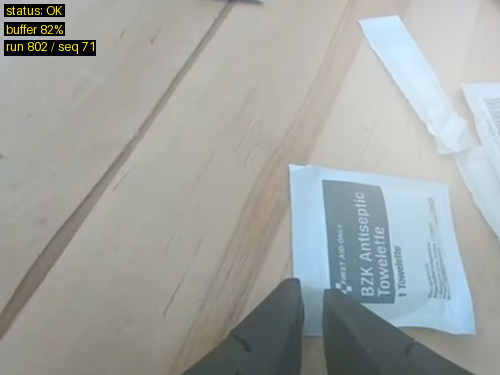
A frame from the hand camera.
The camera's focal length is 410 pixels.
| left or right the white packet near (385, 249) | Right |
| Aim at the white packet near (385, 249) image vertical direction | Up |
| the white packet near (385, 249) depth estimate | 10.7 centimeters |
